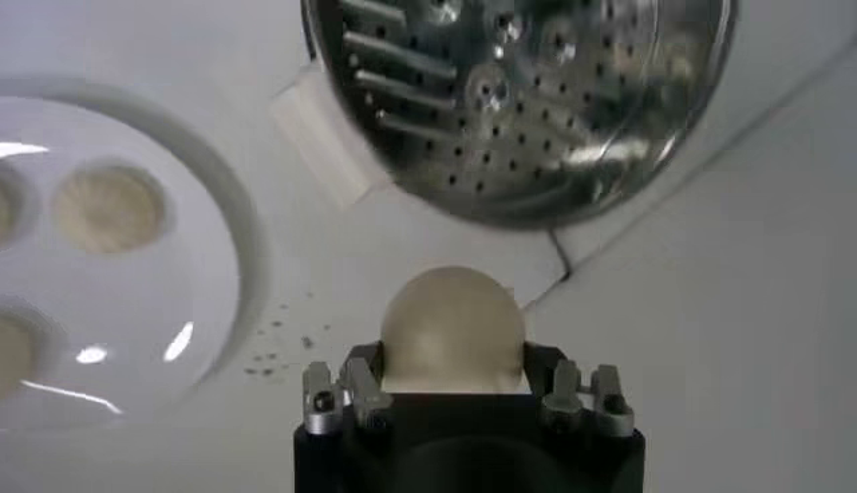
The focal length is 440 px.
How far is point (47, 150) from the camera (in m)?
0.391
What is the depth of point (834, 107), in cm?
62.2
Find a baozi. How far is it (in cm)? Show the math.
Pixel: (451, 328)
Endpoints: (382, 328), (525, 330)
Size in the image = sqrt((525 - 382)**2 + (330 - 328)**2) = 143 px
Physical size ~ 7.5 cm
Depth = focal length * physical size / size in the image = 440 * 7.5 / 143 = 23.1 cm
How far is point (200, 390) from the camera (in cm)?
50.1
